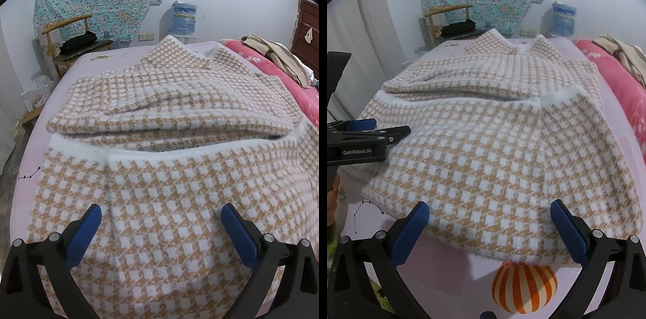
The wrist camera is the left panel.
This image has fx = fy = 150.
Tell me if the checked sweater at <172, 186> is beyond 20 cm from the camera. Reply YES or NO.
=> NO.
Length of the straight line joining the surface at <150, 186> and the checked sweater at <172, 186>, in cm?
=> 1.7 cm.
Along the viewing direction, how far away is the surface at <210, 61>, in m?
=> 0.274 m.
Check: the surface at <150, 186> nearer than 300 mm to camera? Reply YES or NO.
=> YES.
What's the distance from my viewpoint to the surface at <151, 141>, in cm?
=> 15.3 cm.
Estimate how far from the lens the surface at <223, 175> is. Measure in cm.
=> 11.9 cm.
